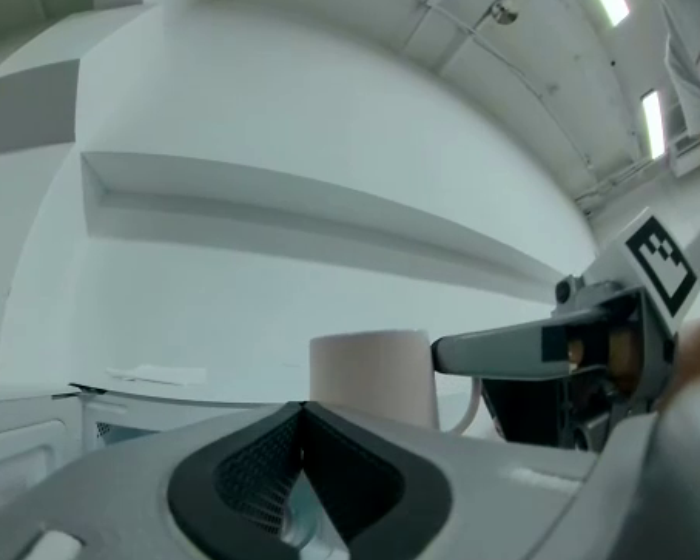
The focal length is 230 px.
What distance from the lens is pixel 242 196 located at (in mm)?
590

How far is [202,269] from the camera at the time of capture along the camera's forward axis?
519 millimetres

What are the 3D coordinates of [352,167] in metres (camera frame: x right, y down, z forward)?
(0.013, -0.322, 0.637)

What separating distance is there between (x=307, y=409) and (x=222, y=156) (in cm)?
58.2

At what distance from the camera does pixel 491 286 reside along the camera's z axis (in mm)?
1071

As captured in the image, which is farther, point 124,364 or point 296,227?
point 296,227

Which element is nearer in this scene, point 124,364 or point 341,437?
point 341,437

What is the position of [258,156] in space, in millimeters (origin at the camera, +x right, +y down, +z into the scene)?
(-217, -309, 507)

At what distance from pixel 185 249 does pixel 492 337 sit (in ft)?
2.125

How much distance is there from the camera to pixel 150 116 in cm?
40.4

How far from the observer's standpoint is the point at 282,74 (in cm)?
68.0

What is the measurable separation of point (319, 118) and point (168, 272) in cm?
64.8

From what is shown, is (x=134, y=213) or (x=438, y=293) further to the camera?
(x=438, y=293)

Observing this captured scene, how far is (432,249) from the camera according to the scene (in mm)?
935

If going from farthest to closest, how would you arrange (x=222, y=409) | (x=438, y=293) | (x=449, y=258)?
1. (x=449, y=258)
2. (x=438, y=293)
3. (x=222, y=409)

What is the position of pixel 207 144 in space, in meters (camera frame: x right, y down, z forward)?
(-0.334, -0.340, 0.455)

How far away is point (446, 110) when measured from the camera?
1243 millimetres

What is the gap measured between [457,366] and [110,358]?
2.165ft

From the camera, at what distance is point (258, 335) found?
1.761 feet

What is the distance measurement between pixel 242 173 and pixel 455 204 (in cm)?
72.4

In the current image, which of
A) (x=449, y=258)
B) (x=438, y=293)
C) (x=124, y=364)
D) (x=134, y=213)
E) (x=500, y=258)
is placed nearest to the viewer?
(x=124, y=364)

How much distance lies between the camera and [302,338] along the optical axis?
0.589 metres

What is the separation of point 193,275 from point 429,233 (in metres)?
0.789
